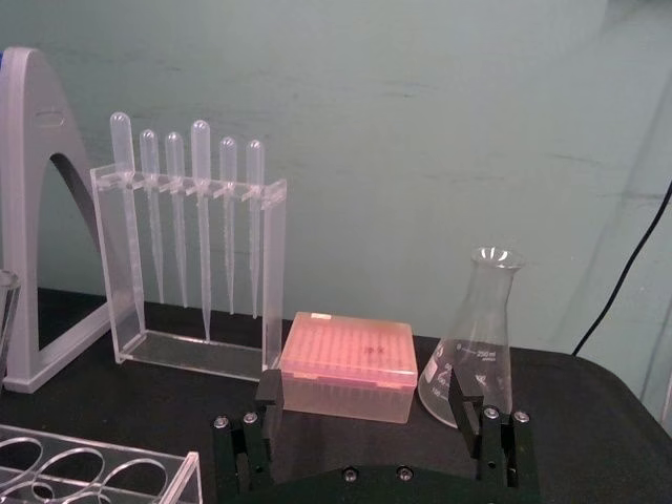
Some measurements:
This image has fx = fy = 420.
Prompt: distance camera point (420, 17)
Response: About 62.9 cm from the camera.

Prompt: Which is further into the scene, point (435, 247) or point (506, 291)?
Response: Looks like point (435, 247).

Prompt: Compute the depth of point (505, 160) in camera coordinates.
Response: Maybe 69.8 cm.

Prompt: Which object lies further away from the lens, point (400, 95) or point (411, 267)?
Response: Point (411, 267), it's more distant.

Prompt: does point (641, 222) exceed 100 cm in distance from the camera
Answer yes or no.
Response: no

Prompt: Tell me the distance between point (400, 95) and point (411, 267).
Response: They're about 30.9 cm apart.

